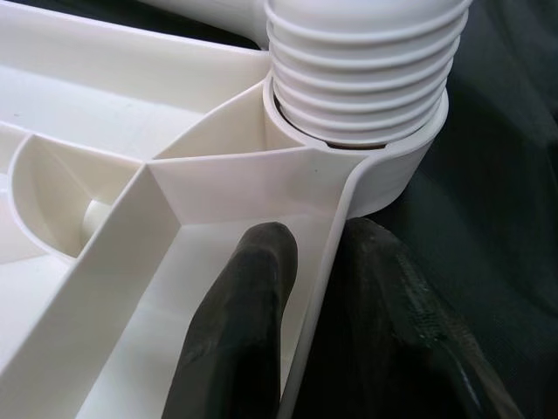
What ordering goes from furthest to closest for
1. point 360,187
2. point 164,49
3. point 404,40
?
point 164,49, point 360,187, point 404,40

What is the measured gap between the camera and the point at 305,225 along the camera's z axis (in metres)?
0.123

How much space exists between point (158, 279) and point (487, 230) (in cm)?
11.6

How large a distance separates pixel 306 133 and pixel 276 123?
11 millimetres

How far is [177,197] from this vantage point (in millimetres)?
127

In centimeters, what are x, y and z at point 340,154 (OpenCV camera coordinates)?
(1.7, -1.5, 9.7)

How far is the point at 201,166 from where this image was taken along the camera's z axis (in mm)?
112

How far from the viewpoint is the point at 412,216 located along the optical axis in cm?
12.4

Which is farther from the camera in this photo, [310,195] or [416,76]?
[310,195]

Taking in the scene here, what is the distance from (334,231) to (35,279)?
0.369 feet

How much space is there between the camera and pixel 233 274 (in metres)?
0.069

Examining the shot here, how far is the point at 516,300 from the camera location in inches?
4.18

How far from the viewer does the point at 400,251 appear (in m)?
0.073

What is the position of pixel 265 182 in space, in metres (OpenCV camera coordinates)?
(-0.004, -0.009, 0.113)

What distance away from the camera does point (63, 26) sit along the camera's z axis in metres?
0.159

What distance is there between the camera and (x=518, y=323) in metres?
0.102

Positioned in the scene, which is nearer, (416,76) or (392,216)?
(416,76)

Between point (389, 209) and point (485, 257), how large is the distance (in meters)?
0.034

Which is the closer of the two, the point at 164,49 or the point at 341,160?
the point at 341,160

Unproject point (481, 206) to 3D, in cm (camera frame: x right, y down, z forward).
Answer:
(7.2, -0.1, 12.5)

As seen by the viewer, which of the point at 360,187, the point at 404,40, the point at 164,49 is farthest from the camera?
the point at 164,49

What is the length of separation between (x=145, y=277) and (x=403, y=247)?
91 millimetres

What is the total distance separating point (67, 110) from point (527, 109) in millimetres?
215
